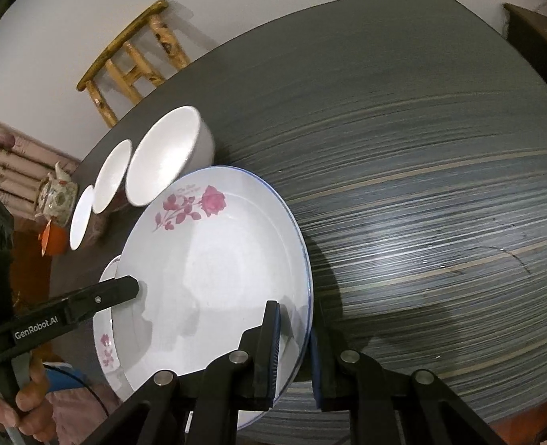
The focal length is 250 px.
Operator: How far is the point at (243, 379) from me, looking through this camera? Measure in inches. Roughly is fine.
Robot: approx. 3 in
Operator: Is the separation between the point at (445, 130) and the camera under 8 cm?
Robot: nope
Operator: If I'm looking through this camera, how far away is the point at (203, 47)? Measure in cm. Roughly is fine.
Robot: approx. 53 cm
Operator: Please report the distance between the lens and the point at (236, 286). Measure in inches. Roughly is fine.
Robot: approx. 6 in
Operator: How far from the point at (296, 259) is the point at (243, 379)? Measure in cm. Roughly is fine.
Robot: approx. 6 cm
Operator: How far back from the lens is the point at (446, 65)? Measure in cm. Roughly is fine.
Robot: approx. 17 cm
